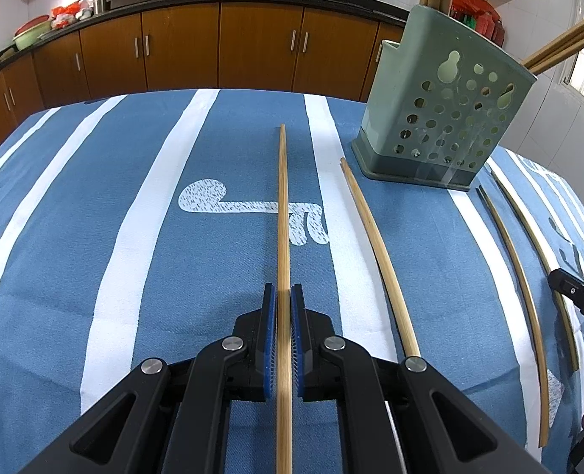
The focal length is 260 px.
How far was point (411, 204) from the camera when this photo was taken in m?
0.194

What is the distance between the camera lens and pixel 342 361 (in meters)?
0.072

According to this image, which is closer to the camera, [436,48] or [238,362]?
[238,362]

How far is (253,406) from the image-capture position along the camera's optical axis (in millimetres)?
97

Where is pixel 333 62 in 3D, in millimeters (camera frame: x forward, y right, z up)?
(1082, 217, 864)

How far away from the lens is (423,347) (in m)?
0.123

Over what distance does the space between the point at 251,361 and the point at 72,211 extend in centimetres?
17.1

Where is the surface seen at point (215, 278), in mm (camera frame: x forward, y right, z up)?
(133, -40, -22)

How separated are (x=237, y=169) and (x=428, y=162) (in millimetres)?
157

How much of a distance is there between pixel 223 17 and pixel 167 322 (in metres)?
1.265

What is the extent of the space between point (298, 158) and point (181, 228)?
11.0 cm

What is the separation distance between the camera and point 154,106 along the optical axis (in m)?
0.240

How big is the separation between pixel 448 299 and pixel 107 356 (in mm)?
197

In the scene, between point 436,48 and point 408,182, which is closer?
point 436,48

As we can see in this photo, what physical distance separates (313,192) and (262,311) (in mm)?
108

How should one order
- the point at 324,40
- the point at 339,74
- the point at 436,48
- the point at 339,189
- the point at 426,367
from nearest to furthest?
the point at 426,367 < the point at 436,48 < the point at 339,189 < the point at 324,40 < the point at 339,74

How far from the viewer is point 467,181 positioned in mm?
215

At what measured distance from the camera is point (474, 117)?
0.155m

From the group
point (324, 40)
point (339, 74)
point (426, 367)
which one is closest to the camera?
point (426, 367)

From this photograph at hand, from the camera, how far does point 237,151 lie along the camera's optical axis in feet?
0.664

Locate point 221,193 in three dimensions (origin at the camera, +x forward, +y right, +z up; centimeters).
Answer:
(17.1, -4.8, 2.9)

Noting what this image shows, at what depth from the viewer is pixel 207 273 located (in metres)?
0.134

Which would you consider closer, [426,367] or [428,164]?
[426,367]
